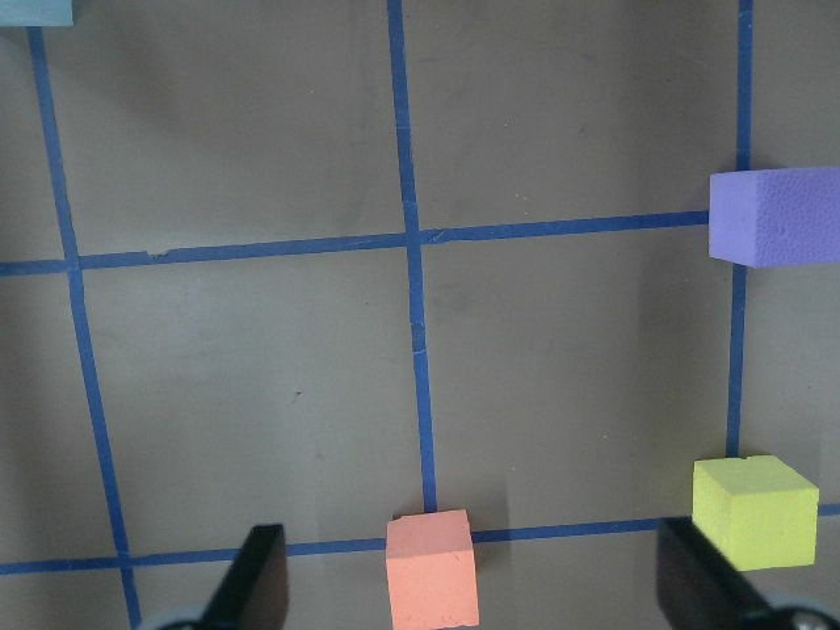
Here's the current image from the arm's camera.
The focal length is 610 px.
Determine the left-right offset of the block @ (429, 558) from the fingertips. [centimetres]
left by 0.8
How far above or below the gripper's pointing line does the block @ (429, 558) sit in the in-hand camera? [centimetres]
down by 13.8
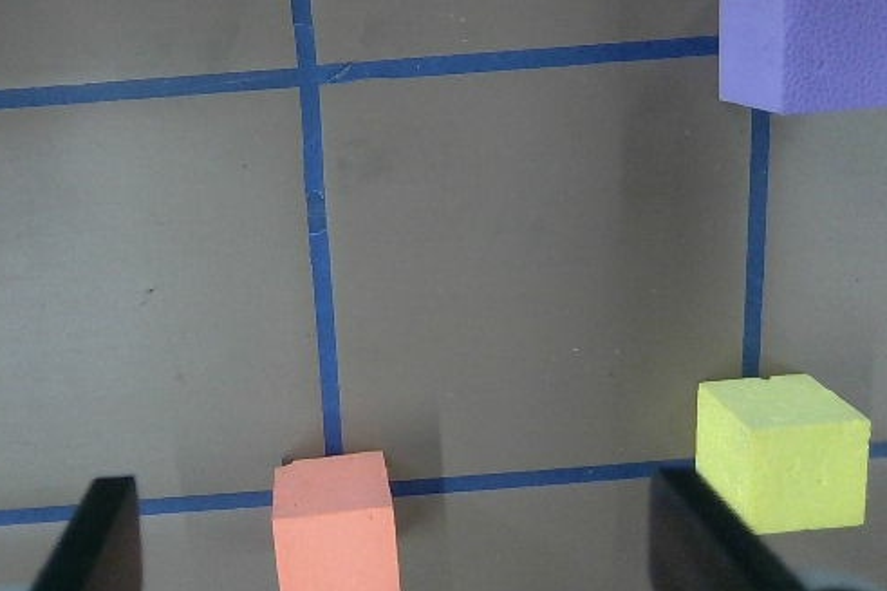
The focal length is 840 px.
Determine the left-right offset of the block @ (783, 445) from the fingertips. [centimetres]
right by 21.3
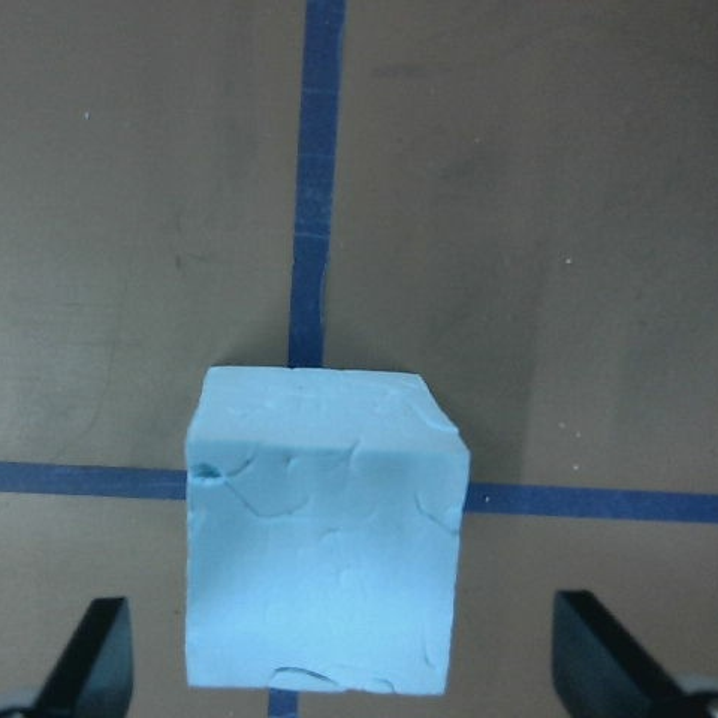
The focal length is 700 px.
Determine the left-right offset of the block @ (328, 474) from the fingertips. [centimetres]
left by 0.3
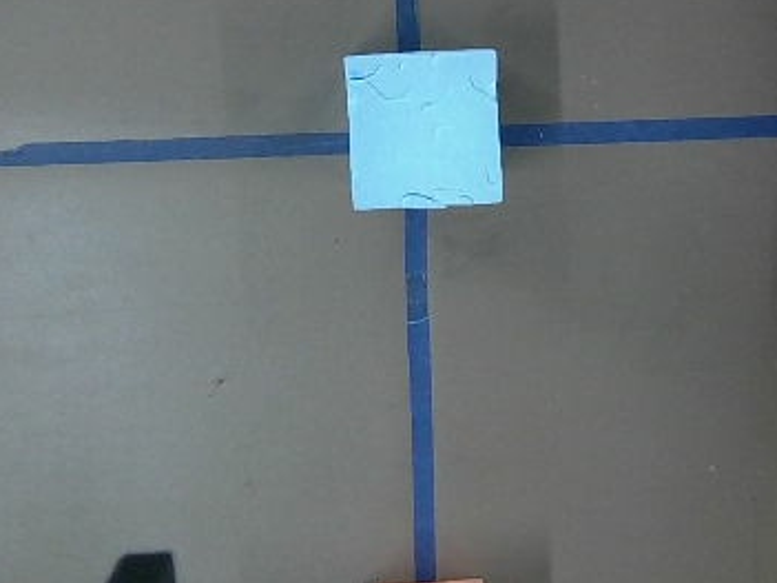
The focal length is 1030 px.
Determine the left-right offset of the block @ (426, 123) from the fingertips. [centimetres]
left by 0.5
